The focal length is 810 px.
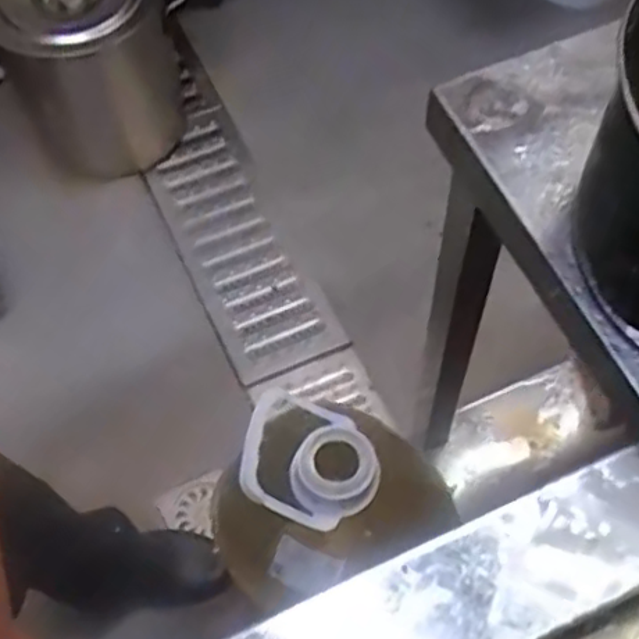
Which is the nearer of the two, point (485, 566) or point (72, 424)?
point (485, 566)

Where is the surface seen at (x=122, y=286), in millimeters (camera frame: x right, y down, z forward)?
(-330, -52, 1399)

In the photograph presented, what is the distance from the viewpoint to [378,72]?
66.66 inches

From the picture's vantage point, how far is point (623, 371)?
0.483m

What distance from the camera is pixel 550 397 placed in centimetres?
116.8

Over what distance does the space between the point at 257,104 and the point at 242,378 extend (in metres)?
0.722

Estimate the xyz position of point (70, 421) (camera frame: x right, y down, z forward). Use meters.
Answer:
(-0.381, 0.159, 1.255)

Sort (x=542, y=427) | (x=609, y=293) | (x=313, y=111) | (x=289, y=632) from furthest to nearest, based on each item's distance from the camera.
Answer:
1. (x=313, y=111)
2. (x=542, y=427)
3. (x=609, y=293)
4. (x=289, y=632)

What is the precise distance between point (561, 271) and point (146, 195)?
1.100 metres

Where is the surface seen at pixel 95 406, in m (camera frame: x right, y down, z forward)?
(-0.352, 0.139, 1.289)

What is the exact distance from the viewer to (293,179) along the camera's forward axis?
1.831 m

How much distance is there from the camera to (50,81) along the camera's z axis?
1.370 metres

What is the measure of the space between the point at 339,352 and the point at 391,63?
0.639m

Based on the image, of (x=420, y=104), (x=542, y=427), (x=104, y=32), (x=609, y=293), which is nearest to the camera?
(x=609, y=293)

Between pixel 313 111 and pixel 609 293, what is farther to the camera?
pixel 313 111

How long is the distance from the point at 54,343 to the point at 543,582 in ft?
3.473

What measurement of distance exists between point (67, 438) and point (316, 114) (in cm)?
90.7

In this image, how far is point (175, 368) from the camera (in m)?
1.366

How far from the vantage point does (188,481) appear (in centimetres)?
126.4

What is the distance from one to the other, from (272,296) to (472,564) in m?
1.065

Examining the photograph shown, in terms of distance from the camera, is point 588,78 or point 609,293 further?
point 588,78

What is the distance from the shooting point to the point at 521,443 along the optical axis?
115.4cm

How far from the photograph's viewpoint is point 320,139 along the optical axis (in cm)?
179.2
